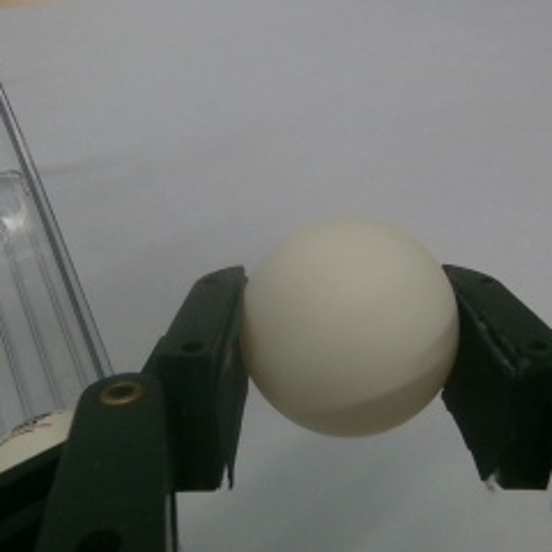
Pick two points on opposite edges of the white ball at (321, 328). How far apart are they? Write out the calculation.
Real size: about 3.3 cm
Edge pixels: (242, 328), (456, 328)
Size in pixels = 456 - 242 = 214 px
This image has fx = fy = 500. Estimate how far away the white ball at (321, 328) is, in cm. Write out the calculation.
Depth = focal length * real size / size in pixels = 500 * 3.3 / 214 = 7.7 cm
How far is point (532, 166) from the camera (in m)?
0.29
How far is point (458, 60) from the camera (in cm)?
32.6
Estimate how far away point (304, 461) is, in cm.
18.4
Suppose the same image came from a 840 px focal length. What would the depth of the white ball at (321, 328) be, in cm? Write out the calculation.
Depth = focal length * real size / size in pixels = 840 * 3.3 / 214 = 13.0 cm
